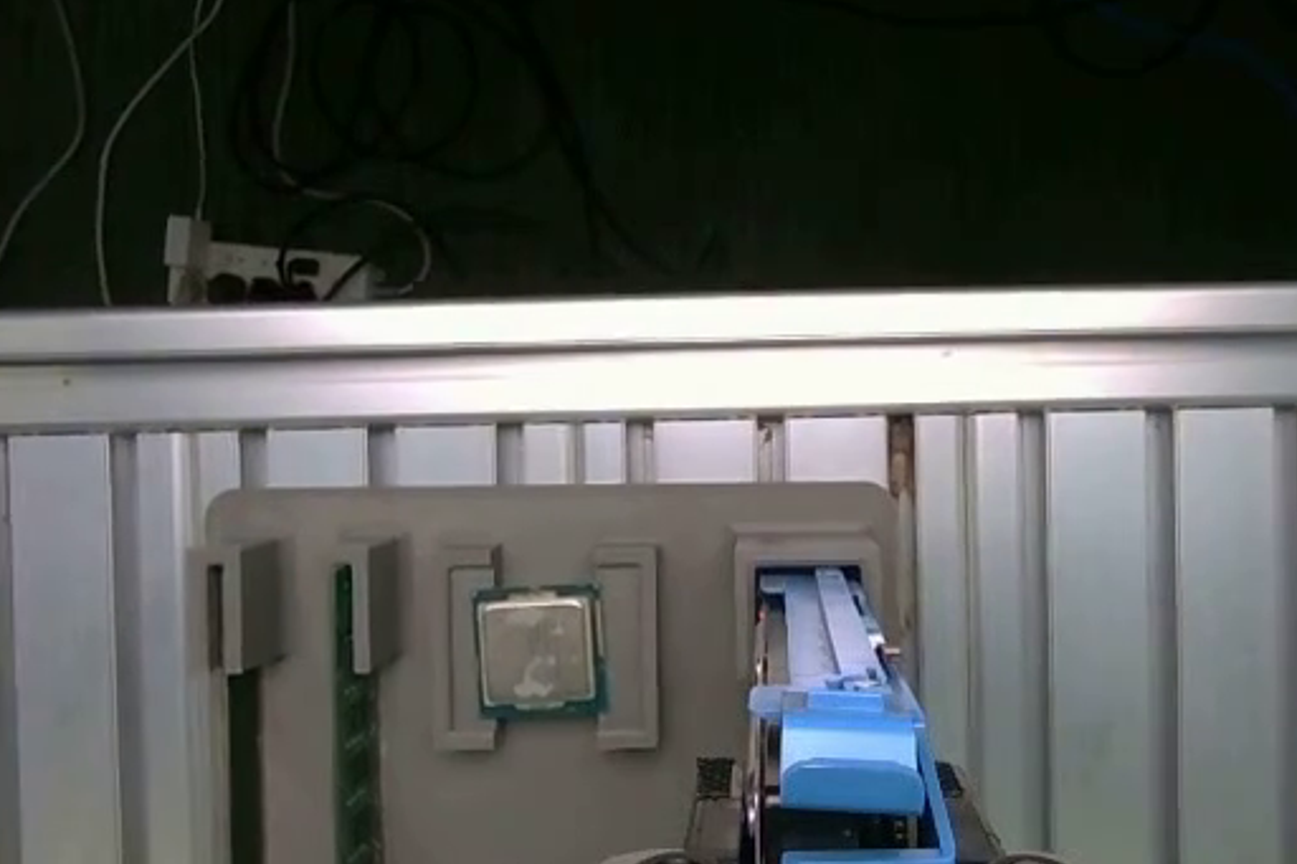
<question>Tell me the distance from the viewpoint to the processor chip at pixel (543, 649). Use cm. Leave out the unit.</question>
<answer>28.7</answer>
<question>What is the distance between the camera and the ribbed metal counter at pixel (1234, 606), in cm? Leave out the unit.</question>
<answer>31.0</answer>
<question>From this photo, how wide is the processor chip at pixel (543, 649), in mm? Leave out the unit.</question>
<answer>37</answer>
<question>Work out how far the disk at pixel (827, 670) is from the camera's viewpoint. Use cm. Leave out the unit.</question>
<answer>17.7</answer>
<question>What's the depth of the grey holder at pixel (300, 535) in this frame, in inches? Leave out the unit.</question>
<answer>11.7</answer>
